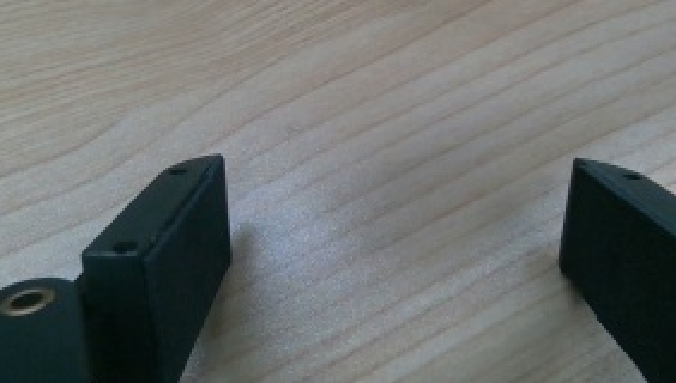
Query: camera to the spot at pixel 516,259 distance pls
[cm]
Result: 10.7 cm.
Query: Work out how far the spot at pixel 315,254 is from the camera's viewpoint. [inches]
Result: 4.2 in.
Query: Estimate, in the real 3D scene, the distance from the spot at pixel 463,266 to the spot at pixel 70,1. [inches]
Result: 4.8 in.
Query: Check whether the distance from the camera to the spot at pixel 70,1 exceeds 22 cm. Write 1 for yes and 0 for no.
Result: 0
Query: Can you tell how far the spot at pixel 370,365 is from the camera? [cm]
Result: 9.9 cm.
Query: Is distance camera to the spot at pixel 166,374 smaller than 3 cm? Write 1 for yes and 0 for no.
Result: 0
